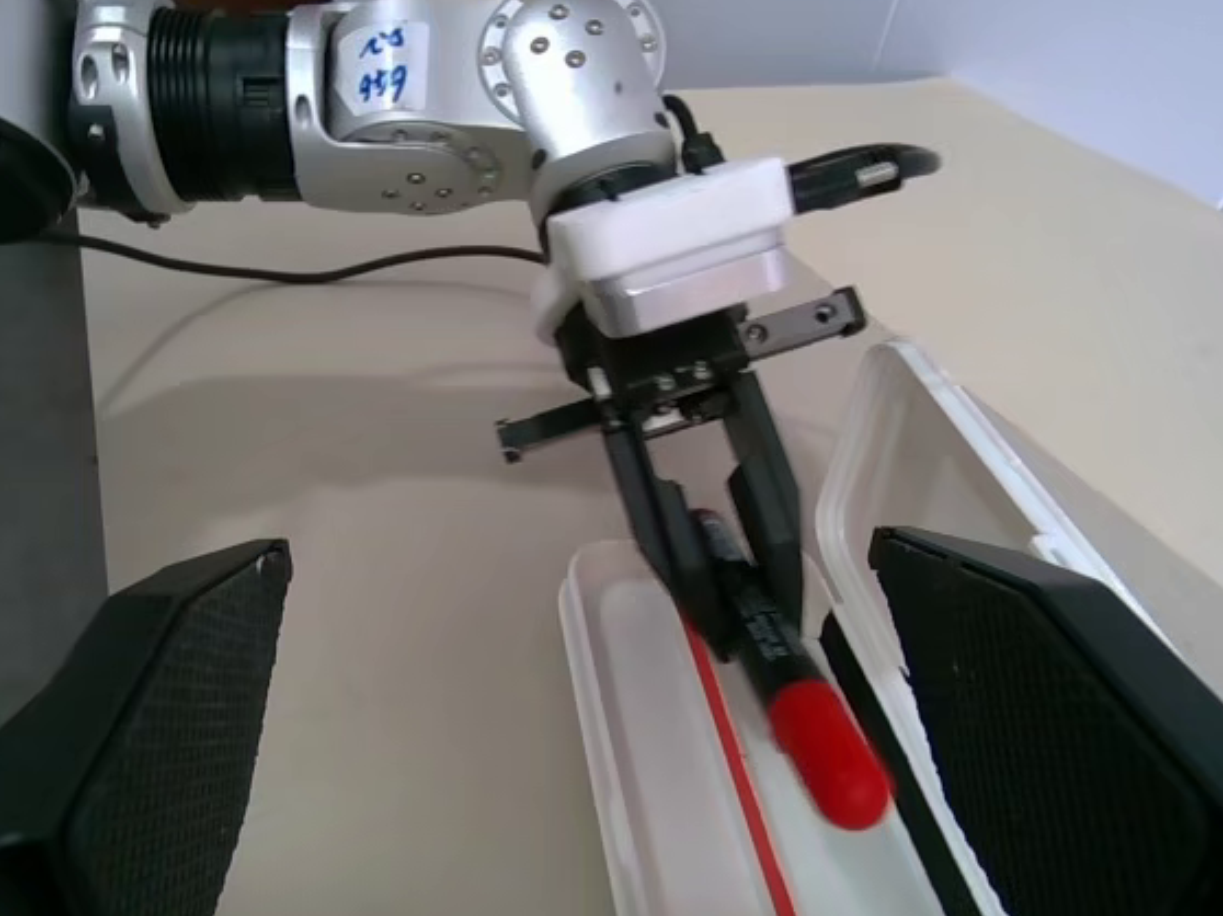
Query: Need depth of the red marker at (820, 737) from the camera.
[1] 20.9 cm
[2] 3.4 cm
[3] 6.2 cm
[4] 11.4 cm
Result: [1] 20.9 cm
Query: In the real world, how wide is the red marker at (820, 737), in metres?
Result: 0.016 m
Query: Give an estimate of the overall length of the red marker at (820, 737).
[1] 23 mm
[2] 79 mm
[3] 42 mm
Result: [2] 79 mm
